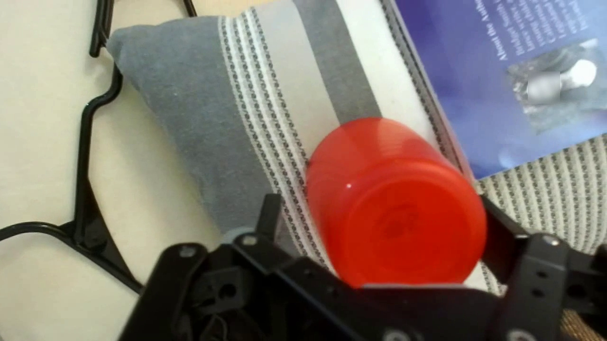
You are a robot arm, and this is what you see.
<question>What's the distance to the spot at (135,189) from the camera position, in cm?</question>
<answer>25.2cm.</answer>
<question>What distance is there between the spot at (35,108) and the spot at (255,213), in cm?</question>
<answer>17.2cm.</answer>
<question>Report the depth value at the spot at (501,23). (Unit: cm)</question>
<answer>18.8cm.</answer>
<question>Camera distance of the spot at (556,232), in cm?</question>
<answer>22.0cm.</answer>
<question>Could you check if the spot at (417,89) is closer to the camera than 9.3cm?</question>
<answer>No.</answer>
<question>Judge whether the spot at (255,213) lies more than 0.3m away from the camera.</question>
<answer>No.</answer>
